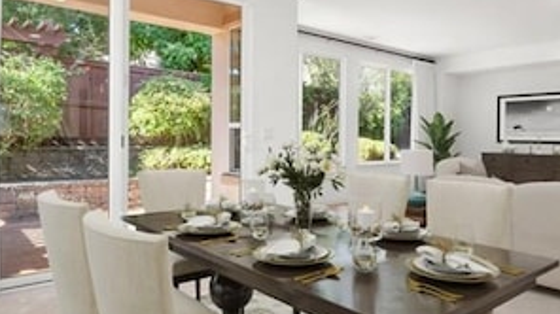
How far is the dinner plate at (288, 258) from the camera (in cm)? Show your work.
Opposite edges: (253, 257), (331, 255)
True size ≈ 27.3 cm
Size in the image = √((331 − 253)² + (257 − 255)²) = 78 px
Focal length ≈ 470 px
Depth = focal length × true size ÷ size in the image = 470 × 27.3 ÷ 78 = 164.5 cm
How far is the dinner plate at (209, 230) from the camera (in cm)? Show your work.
Opposite edges: (176, 230), (235, 233)
True size ≈ 26.4 cm
Size in the image = √((235 − 176)² + (233 − 230)²) = 59 px
Depth = focal length × true size ÷ size in the image = 470 × 26.4 ÷ 59 = 210.3 cm
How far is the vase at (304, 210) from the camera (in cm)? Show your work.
Opposite edges: (303, 191), (303, 230)
True size ≈ 18.2 cm
Size in the image = 230 − 191 = 39 px
Depth = focal length × true size ÷ size in the image = 470 × 18.2 ÷ 39 = 219.3 cm
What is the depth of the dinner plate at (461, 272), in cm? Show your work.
Opposite edges: (409, 267), (498, 274)
True size ≈ 28.4 cm
Size in the image = √((498 − 409)² + (274 − 267)²) = 89 px
Depth = focal length × true size ÷ size in the image = 470 × 28.4 ÷ 89 = 150.0 cm
